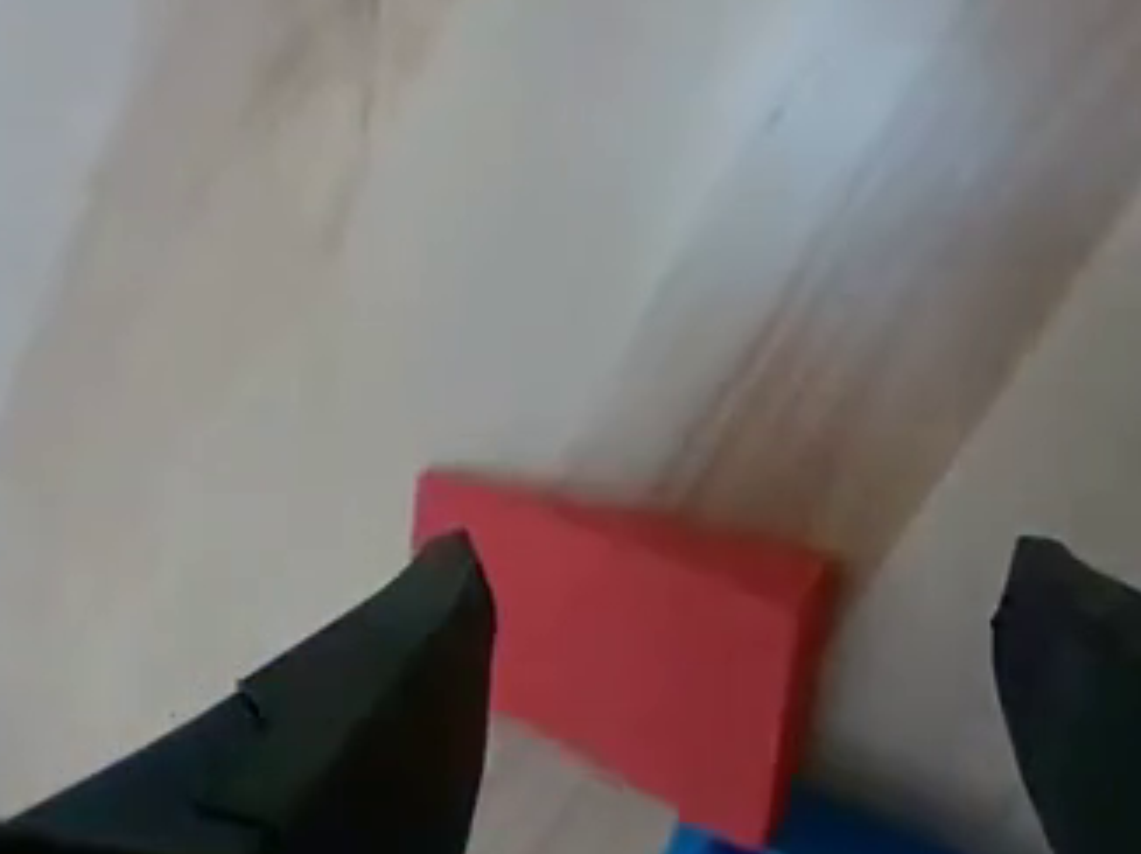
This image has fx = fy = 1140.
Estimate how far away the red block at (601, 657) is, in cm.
13.9
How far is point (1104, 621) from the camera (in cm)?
8.5
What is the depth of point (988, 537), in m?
0.137
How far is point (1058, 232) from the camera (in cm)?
13.0
